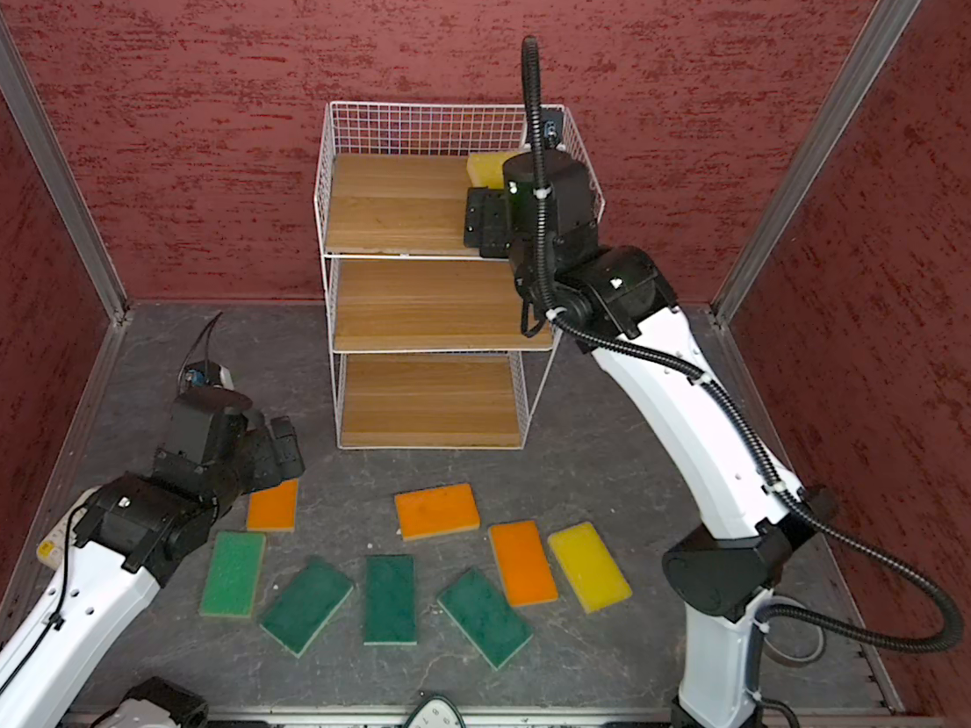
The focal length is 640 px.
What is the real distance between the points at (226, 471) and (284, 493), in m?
0.370
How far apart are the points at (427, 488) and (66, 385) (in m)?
0.648
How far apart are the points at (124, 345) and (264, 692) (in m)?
0.699
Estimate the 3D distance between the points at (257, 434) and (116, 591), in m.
0.230
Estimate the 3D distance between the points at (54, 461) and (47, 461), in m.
0.029
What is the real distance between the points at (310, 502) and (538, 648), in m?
0.383
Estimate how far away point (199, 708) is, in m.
0.678
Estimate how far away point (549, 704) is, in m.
0.800
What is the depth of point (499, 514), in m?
0.967
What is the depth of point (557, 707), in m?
0.803
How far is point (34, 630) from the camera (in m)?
0.444
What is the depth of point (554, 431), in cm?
105.9
